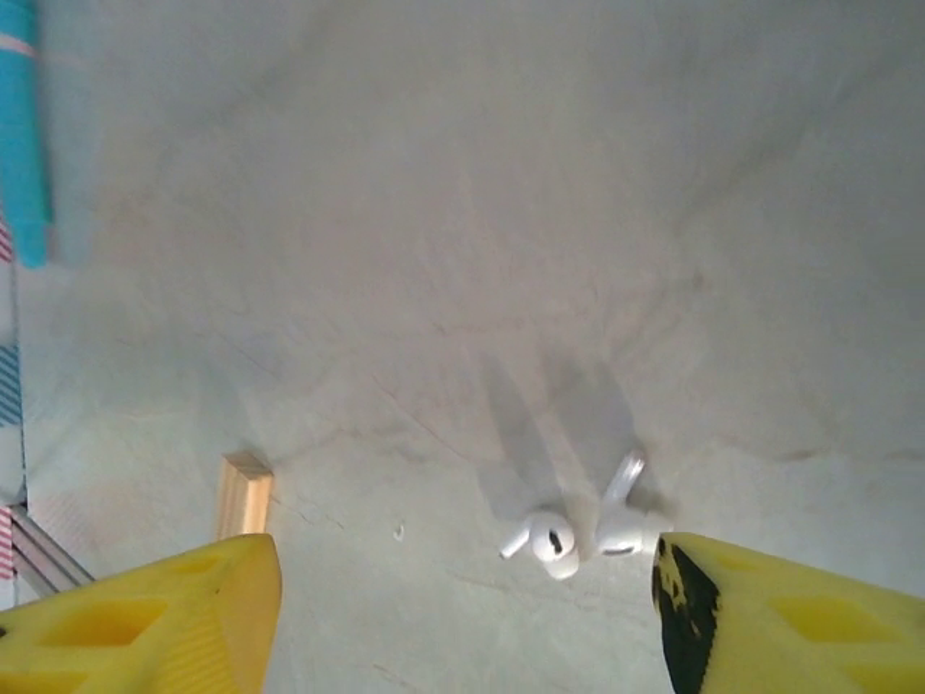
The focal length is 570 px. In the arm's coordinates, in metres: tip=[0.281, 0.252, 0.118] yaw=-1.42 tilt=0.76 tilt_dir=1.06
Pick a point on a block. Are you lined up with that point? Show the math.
Block: at (243, 496)
Where the gripper would land if lowered vertically: (662, 456)
Error right in the image ≈ -0.213 m
Error up in the image ≈ -0.044 m
Image right, in the arm's axes = (cos(yaw), sin(yaw)) = (cos(-1.42), sin(-1.42)) = (0.150, -0.989)
Image up, in the arm's axes = (-sin(yaw), cos(yaw)) = (0.989, 0.150)
Move = error right × image right + error up × image up = -0.213 × (0.150, -0.989) + (-0.044) × (0.989, 0.150) = (-0.075, 0.204) m
Goal = tip + move = (0.281, 0.252) + (-0.075, 0.204) = (0.206, 0.456) m
Distance to move = √((-0.075)² + 0.204²) = 0.217 m
Lined up (within 0.02 m)? 0.217 ≥ 0.02, so no
